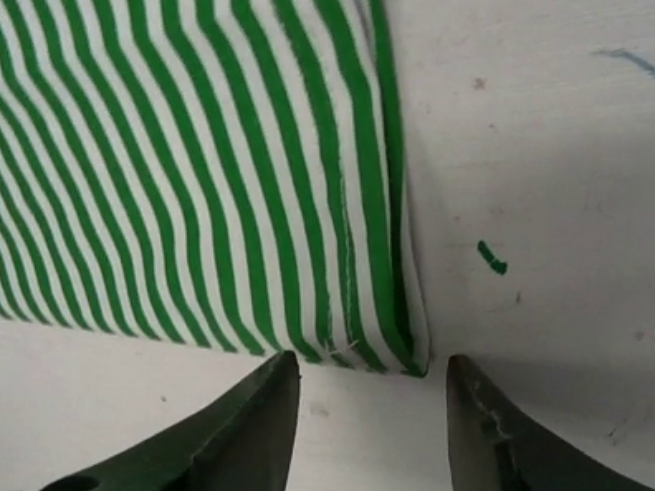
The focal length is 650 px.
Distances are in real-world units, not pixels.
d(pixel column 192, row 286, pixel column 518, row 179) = 10 cm
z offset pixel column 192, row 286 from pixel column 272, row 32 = 5 cm
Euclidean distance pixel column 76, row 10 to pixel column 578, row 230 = 12 cm
